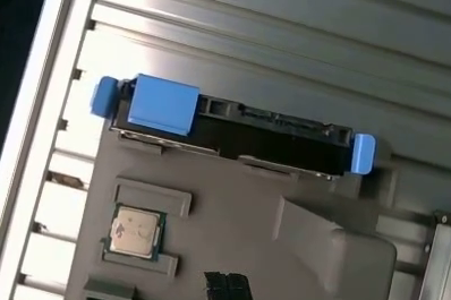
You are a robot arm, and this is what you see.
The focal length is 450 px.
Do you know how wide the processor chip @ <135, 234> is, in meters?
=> 0.036
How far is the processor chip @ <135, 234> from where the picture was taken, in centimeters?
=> 32.2
